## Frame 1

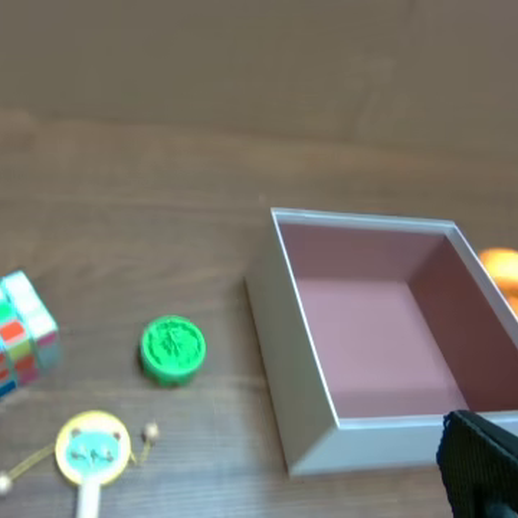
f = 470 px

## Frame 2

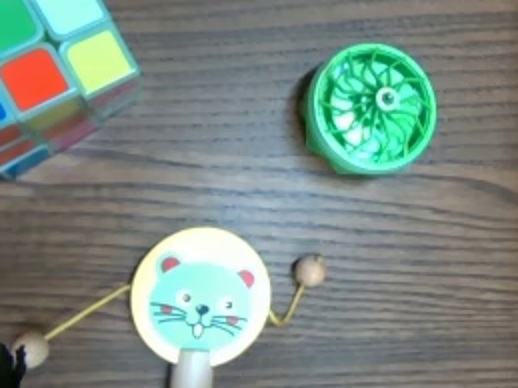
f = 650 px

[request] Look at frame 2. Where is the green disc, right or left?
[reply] right
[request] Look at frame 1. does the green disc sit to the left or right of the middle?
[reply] left
